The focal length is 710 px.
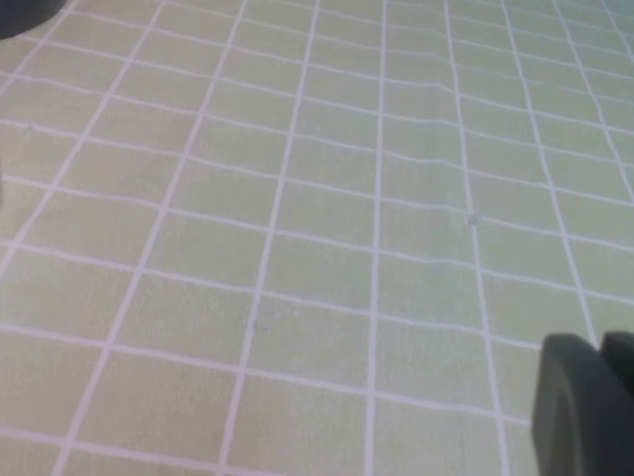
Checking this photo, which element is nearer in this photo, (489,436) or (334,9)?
(489,436)

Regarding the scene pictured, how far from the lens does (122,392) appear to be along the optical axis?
25.4 cm

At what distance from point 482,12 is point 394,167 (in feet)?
0.862

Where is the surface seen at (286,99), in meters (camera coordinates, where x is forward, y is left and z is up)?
(0.430, 0.018, 0.083)

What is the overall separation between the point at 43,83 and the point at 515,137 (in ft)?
0.911

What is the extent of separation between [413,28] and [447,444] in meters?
0.366

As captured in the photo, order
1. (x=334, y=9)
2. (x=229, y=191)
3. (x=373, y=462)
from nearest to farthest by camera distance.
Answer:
(x=373, y=462) < (x=229, y=191) < (x=334, y=9)

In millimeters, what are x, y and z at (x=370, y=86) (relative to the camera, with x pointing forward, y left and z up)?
(464, -35, 98)

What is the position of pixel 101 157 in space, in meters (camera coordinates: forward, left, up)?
(0.350, 0.105, 0.039)

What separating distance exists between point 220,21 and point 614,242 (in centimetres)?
29.0

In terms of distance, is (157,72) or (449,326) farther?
(157,72)

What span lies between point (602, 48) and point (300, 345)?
17.17 inches

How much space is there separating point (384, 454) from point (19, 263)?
163mm

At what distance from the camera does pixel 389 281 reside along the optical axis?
327mm

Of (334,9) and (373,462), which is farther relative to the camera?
(334,9)

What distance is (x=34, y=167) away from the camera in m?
0.335

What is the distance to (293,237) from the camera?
0.337 metres

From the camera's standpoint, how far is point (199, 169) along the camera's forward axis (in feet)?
1.181

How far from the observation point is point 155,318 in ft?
0.927

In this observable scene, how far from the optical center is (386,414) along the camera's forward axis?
271 mm

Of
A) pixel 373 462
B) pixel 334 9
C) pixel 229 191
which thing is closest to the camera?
pixel 373 462

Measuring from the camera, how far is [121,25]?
0.457 meters

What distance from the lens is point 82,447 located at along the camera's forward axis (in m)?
0.235
